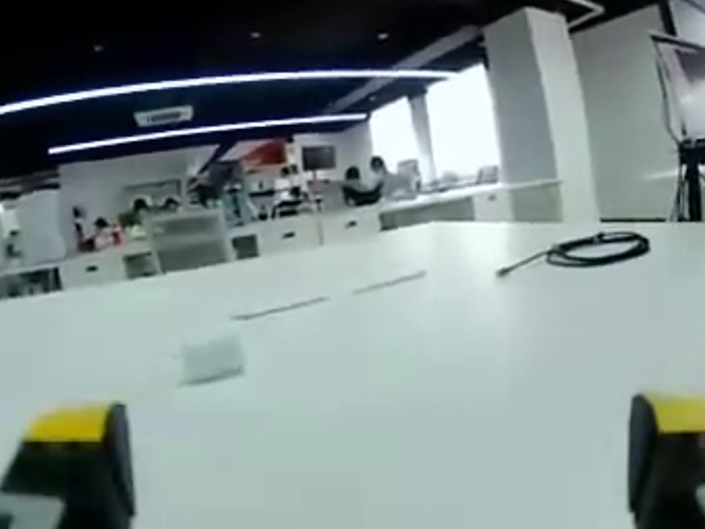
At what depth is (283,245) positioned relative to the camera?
2621 millimetres

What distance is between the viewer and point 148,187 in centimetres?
580.8

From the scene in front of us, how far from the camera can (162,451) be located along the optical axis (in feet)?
0.82

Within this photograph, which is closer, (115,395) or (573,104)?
(115,395)

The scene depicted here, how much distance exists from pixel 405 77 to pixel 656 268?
5.89 meters

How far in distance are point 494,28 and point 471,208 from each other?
2670 millimetres

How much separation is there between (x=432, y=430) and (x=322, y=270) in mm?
608

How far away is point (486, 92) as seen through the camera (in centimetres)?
554.3

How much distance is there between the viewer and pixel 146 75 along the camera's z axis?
4.39 m

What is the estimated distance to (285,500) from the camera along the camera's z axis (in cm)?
19.9

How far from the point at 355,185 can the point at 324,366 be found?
11.379 ft

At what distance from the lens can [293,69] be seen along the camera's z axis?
17.130ft

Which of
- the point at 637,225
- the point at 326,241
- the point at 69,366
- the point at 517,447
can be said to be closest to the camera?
the point at 517,447

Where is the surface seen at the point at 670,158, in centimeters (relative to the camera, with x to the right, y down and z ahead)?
(363.1, -108.2, 389.7)

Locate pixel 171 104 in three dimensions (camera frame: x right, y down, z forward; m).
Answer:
(-2.537, -2.120, 5.354)

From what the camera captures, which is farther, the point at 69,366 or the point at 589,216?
the point at 589,216

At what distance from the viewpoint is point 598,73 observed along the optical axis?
4.51 metres

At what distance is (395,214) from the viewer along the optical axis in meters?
3.12

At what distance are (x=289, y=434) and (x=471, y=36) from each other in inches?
228.54

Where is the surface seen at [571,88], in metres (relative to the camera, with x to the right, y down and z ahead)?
(2.455, -1.913, 4.144)

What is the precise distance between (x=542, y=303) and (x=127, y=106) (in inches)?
237.67

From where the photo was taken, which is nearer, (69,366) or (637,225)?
(69,366)

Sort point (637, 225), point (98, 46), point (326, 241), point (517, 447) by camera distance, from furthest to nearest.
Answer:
point (98, 46)
point (326, 241)
point (637, 225)
point (517, 447)
